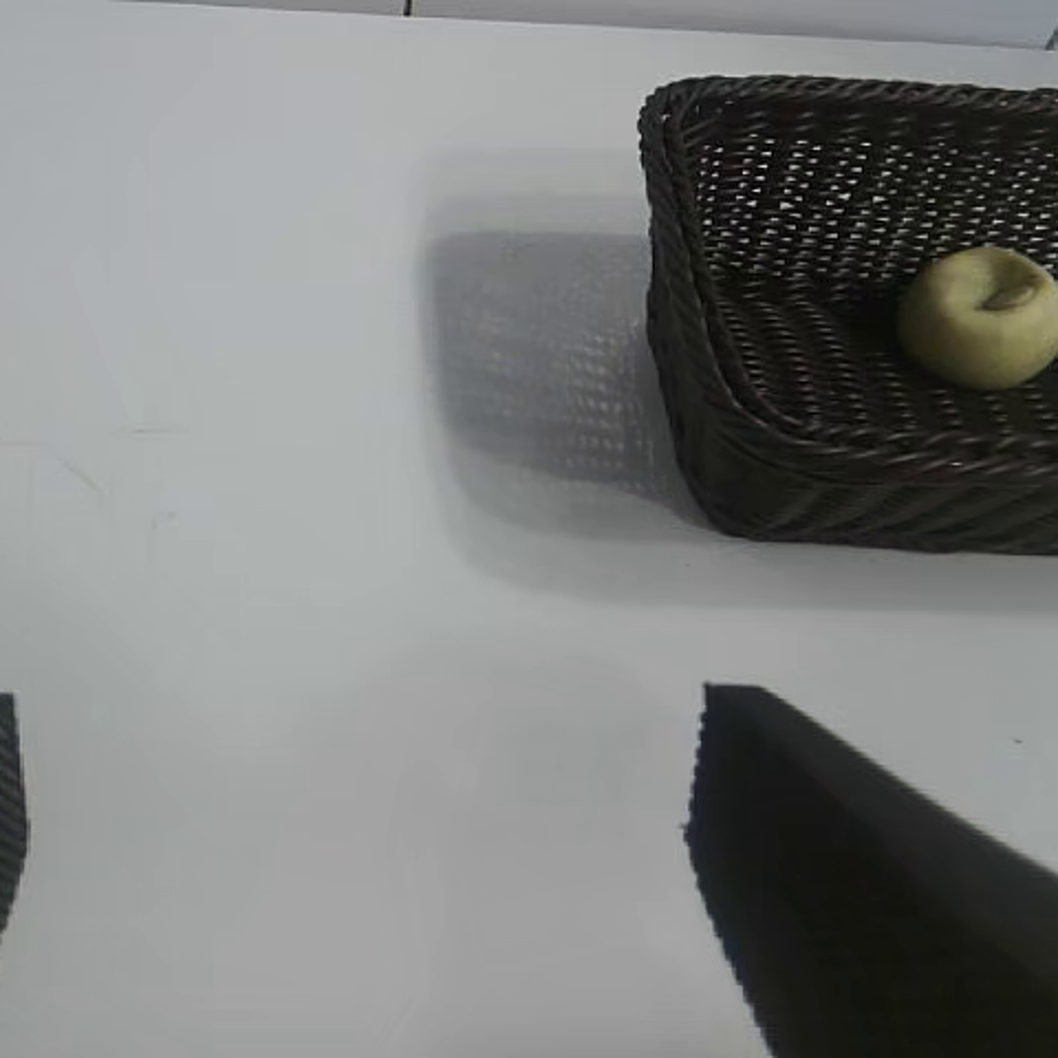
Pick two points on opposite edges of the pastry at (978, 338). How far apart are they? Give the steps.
Physical size ≈ 6.0 cm
Opposite edges: (978, 247), (978, 389)
Size in pixels = 389 - 247 = 142 px
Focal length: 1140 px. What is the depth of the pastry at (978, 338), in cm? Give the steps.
Distance = focal length * physical size / size in pixels = 1140 * 6.0 / 142 = 48.2 cm
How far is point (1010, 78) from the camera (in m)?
0.664
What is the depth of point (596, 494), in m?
0.427
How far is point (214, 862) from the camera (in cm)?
33.2
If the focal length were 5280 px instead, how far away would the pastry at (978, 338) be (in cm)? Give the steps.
Distance = focal length * physical size / size in pixels = 5280 * 6.0 / 142 = 223.1 cm
